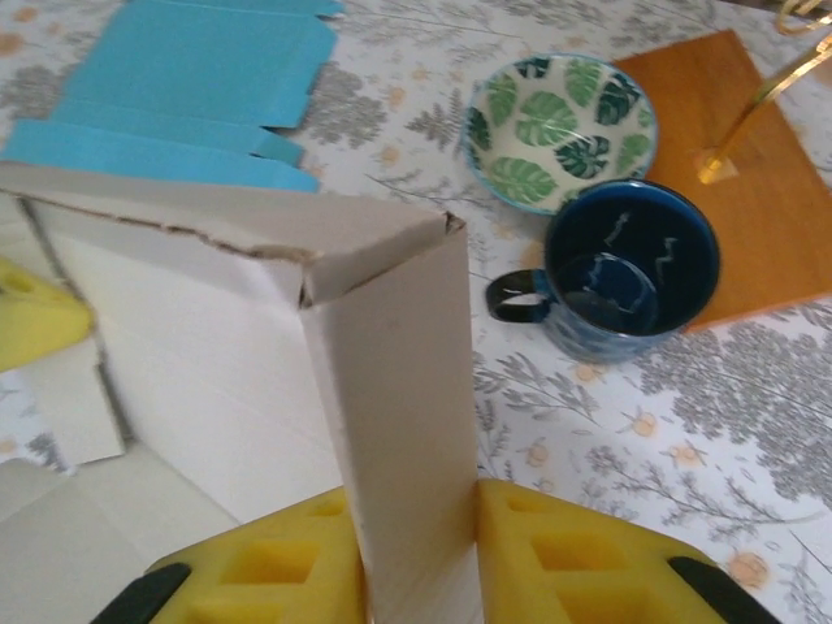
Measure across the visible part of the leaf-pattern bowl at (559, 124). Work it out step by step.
Actual size ≈ 12.3 cm
Opposite edges: (469, 164), (643, 93)
Size in the image = √((643 - 469)² + (164 - 93)²) = 188 px
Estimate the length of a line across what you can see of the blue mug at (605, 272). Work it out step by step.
Actual size ≈ 8.4 cm
Opposite edges: (551, 221), (671, 334)
Size in the image = √((671 - 551)² + (334 - 221)²) = 165 px
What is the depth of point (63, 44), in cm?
49.0
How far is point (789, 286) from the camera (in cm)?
31.3
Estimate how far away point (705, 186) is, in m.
0.34
